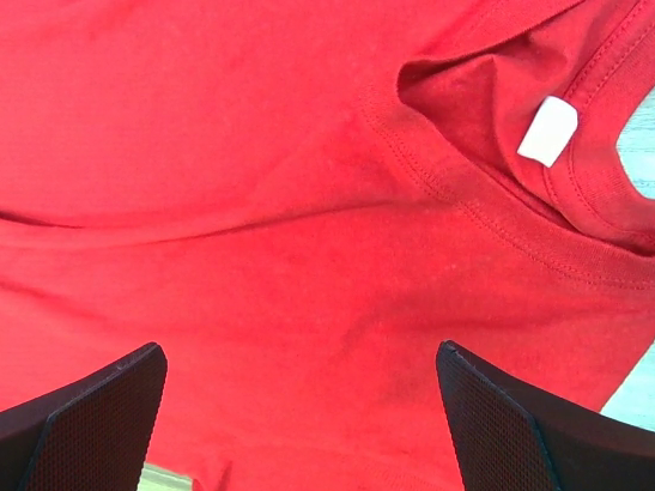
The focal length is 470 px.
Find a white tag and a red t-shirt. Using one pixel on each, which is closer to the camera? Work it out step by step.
White tag: pixel (555, 125), depth ≈ 19.1 cm
Red t-shirt: pixel (280, 191), depth ≈ 25.3 cm
Comparison: 19.1 < 25.3
Closer to the camera: white tag
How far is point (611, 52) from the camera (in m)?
0.190
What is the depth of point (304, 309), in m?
0.263
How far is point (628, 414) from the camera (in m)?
0.216
